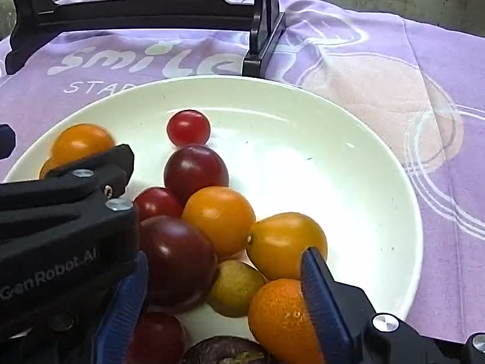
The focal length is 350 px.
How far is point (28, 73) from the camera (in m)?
0.387
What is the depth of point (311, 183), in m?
0.226
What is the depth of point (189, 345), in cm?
15.0
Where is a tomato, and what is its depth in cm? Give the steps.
Location: (189, 128)
Opposite edges: (166, 130), (210, 125)
Size in pixels = √((210 − 166)² + (130 − 125)²) = 44 px
True size ≈ 3.1 cm
Depth = focal length × true size ÷ size in pixels = 350 × 3.1 ÷ 44 = 24.7 cm
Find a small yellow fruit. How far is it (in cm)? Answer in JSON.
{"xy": [237, 283], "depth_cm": 15.3}
